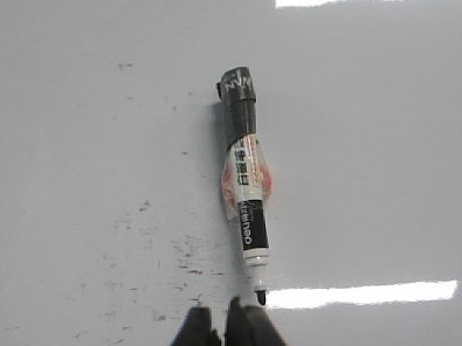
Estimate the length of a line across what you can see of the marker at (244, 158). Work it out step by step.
Real span ≈ 12.2 cm
Edges: (240, 67), (250, 278)
Apparent span = sqrt((250 - 240)^2 + (278 - 67)^2) = 211 px
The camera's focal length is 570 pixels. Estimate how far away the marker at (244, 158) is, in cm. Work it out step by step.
Distance = focal length * real span / apparent span = 570 * 12.2 / 211 = 33.0 cm
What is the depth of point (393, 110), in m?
0.357
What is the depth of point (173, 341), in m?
0.107
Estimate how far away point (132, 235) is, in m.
0.342
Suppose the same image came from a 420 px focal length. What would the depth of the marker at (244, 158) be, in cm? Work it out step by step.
Distance = focal length * real span / apparent span = 420 * 12.2 / 211 = 24.3 cm
